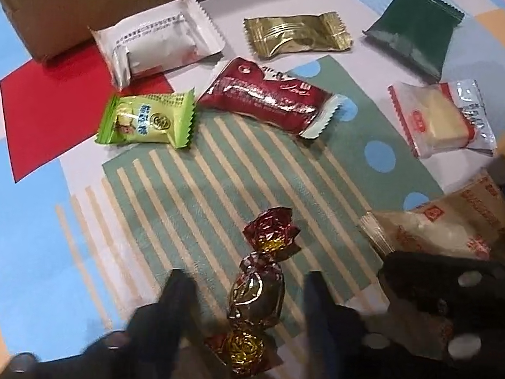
**Question:** If the red snack packet at pixel (x=250, y=89) got shoved away from the white packet at pixel (x=168, y=36), would it move to the right from the camera's view?
**Answer:** yes

**Question:** In Hebrew reading order, which of the red snack packet at pixel (x=250, y=89) or the white packet at pixel (x=168, y=36) would be read last?
**Answer:** the white packet

